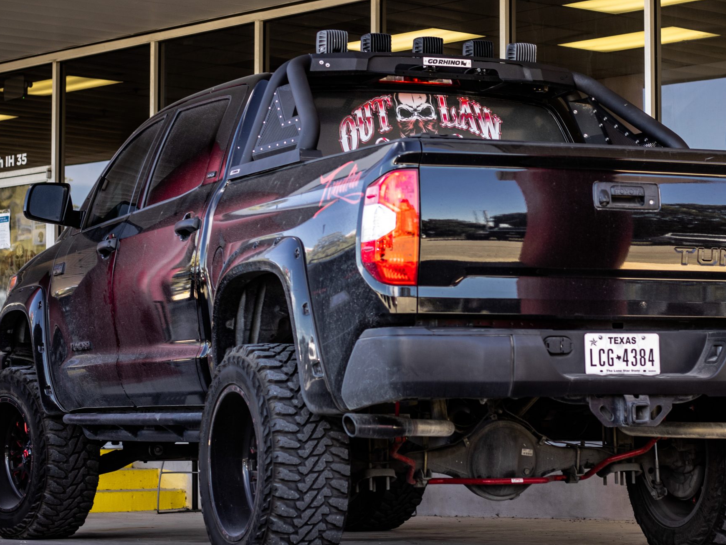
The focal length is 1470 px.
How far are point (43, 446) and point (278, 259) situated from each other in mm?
2874

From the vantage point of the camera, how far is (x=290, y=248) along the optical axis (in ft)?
18.2

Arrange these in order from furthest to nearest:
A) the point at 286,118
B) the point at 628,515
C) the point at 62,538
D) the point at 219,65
1. the point at 219,65
2. the point at 628,515
3. the point at 62,538
4. the point at 286,118

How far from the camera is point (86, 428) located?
7798 millimetres

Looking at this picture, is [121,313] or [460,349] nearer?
[460,349]

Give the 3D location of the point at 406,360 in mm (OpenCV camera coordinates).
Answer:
(144, 295, 4906)

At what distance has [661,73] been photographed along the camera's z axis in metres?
10.8

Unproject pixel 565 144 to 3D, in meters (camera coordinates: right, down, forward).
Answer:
(0.72, -0.46, 5.23)

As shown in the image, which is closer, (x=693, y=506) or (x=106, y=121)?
(x=693, y=506)

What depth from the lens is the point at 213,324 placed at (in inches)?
245

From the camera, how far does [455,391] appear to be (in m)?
4.94

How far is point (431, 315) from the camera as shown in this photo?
5.03 m

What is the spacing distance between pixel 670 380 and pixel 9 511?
436 cm

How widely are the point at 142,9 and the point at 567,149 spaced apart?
8868mm

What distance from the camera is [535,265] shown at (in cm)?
515

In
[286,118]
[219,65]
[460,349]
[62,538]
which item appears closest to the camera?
[460,349]

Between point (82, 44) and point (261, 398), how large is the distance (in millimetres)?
10091

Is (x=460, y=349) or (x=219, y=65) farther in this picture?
(x=219, y=65)

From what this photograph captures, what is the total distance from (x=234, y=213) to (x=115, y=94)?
9048 millimetres

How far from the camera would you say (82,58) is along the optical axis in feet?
49.7

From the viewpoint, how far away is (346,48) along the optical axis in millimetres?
6597

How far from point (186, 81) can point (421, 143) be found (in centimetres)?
955

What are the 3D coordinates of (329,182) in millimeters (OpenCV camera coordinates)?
(-124, -330, 5432)
